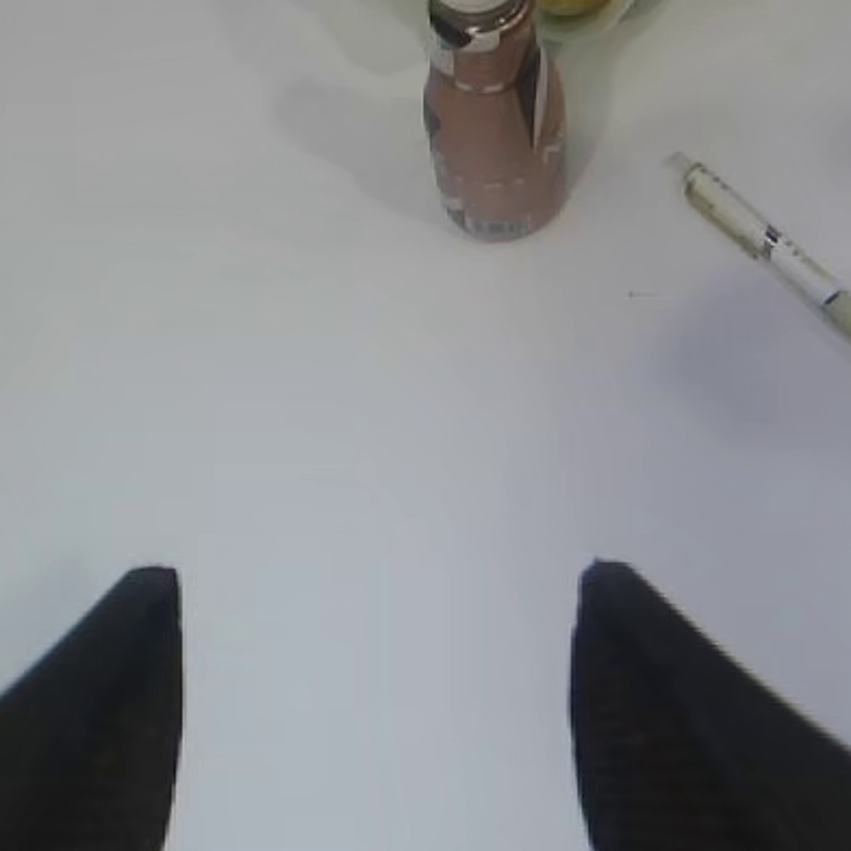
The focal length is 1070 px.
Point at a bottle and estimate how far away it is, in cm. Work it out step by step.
Pixel: (496, 107)
Edges: (430, 72), (556, 72)
Apparent span = 556 - 430 = 126 px
Actual span ≈ 5.0 cm
Distance from the camera = focal length * actual span / apparent span = 1070 * 5.0 / 126 = 42.5 cm
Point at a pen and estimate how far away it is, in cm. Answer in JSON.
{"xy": [713, 198], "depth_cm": 47.0}
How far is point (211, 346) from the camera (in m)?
0.503
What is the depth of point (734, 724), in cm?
8.5
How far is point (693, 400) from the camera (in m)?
0.448
